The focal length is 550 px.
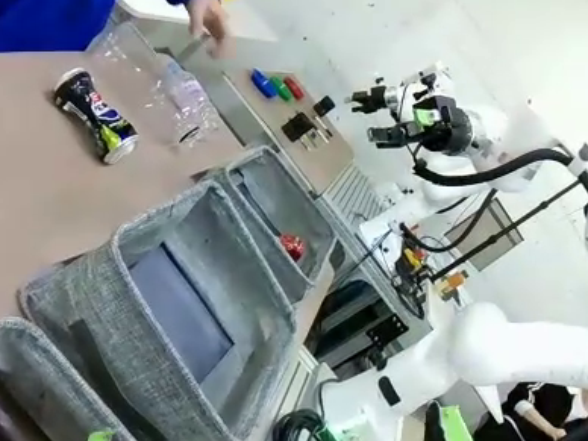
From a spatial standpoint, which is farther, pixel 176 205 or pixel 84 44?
pixel 84 44

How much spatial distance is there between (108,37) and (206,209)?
406mm

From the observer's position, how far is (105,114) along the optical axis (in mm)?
681

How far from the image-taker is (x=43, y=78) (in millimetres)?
692

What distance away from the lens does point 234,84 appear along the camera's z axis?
2.293m

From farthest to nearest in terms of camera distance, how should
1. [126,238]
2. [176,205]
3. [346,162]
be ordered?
[346,162] > [176,205] > [126,238]

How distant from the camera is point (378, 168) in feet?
10.371

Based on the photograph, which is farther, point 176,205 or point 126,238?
point 176,205

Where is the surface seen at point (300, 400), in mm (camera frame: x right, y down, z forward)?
(16, 340, 1004)

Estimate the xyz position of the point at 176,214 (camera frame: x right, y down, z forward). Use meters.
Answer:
(-0.127, -0.008, 0.591)

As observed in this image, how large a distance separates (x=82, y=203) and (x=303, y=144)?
1917 millimetres

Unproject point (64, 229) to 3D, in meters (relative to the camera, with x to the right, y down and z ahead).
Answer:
(-0.246, 0.006, 0.556)

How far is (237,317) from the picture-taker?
69.7cm

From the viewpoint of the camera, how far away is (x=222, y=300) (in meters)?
0.693

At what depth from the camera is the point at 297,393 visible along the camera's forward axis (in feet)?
3.334

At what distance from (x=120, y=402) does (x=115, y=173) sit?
362 millimetres

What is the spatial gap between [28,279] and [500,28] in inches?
117.30

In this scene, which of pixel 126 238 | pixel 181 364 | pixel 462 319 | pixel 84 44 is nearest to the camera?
pixel 181 364

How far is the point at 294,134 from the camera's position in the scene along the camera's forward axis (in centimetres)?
239.5

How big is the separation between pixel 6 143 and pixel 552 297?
3.294 m

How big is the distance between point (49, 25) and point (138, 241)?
42.5 centimetres

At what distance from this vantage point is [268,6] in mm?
3072

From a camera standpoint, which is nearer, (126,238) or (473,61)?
(126,238)
